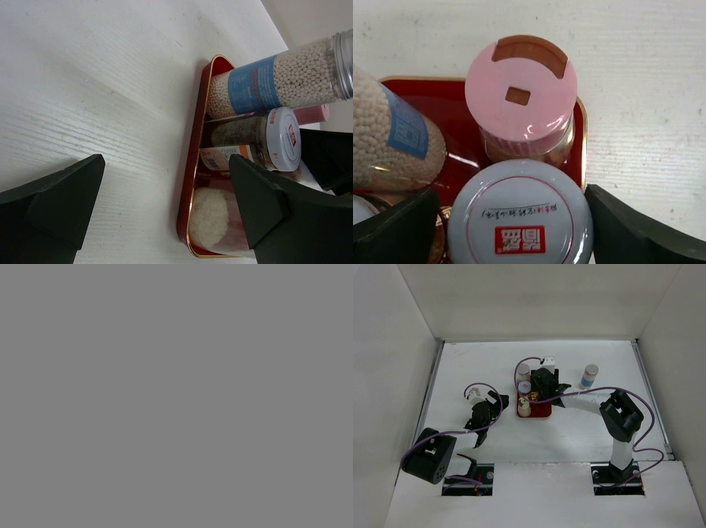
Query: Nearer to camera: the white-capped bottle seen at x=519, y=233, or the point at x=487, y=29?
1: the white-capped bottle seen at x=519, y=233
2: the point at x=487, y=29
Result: 1
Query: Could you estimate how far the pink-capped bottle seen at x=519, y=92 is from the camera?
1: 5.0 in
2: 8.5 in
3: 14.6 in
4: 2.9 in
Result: 1
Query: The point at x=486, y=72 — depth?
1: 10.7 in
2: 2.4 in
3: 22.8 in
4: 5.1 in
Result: 4
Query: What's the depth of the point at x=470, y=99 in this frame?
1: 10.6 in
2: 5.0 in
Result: 2
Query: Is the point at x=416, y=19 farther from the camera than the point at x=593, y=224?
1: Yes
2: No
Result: 1
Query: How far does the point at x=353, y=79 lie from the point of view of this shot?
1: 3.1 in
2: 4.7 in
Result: 2
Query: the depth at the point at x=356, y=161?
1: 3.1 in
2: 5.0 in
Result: 2
